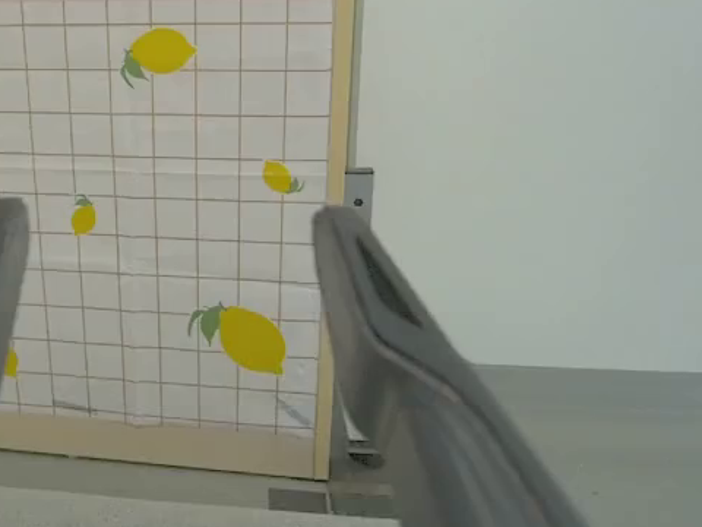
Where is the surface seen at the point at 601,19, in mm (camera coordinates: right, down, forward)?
(300, -298, 955)

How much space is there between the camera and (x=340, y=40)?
76.1 centimetres

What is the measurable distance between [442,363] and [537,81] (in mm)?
948

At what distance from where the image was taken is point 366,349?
0.301ft

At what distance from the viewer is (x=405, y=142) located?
996 mm

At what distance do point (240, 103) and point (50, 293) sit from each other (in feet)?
1.10

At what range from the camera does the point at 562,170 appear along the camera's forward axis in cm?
103.0

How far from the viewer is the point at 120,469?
0.94 metres

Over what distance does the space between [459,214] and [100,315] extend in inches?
19.48

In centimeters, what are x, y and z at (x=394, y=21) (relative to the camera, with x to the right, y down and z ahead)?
(5.8, -30.4, 93.0)

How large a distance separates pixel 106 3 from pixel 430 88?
1.436 feet

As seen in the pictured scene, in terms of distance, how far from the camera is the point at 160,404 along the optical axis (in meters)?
0.92

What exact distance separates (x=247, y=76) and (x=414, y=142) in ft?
0.99

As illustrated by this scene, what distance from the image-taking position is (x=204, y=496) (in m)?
0.92

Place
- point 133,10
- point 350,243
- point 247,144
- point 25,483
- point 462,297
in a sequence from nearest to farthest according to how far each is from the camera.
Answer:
point 350,243 < point 133,10 < point 247,144 < point 25,483 < point 462,297

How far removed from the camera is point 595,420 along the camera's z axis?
3.899ft

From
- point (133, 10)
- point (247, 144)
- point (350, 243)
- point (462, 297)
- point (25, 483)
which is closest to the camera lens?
point (350, 243)

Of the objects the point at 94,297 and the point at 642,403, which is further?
the point at 642,403

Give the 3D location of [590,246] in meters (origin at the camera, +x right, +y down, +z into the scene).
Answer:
(0.304, -0.028, 1.076)

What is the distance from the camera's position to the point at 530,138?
1008 millimetres

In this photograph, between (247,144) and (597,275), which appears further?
(597,275)

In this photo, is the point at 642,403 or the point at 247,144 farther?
the point at 642,403

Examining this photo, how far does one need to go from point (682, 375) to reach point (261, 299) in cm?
62.4
